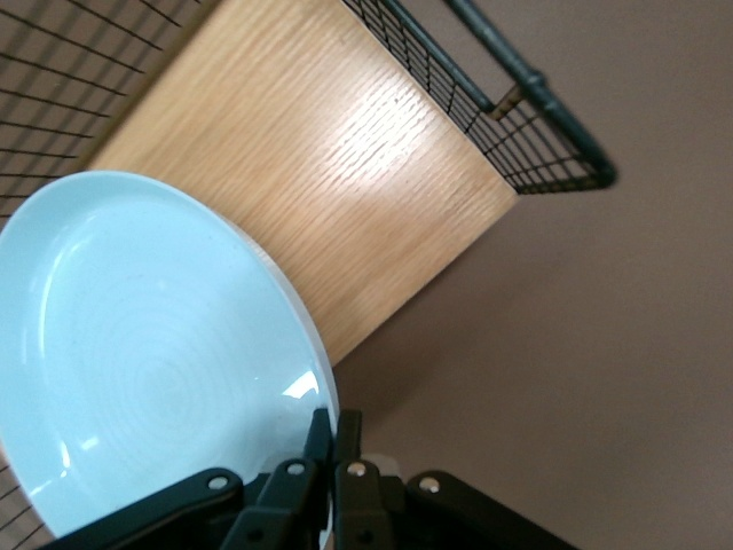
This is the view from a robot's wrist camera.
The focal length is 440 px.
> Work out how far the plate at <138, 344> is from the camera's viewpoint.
19.0 centimetres
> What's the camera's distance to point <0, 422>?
19.6 centimetres
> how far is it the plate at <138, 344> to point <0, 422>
7.4 centimetres
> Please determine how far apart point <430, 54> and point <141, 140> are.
14.1 centimetres
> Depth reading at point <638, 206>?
33.0 centimetres
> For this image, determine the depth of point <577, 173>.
31.0 centimetres
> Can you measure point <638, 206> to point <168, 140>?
32.1 centimetres
